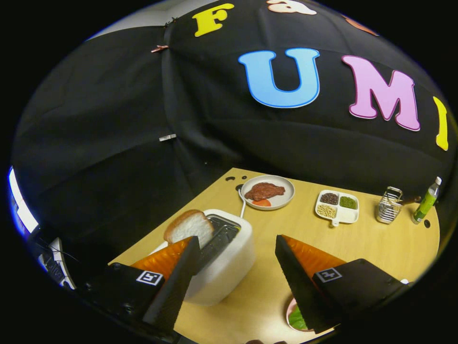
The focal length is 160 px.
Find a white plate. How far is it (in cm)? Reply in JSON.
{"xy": [280, 199], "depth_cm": 55.1}
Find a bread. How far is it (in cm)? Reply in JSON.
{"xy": [191, 225], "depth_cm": 21.1}
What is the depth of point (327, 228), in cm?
40.1
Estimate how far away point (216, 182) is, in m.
0.75
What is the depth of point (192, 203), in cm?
60.9
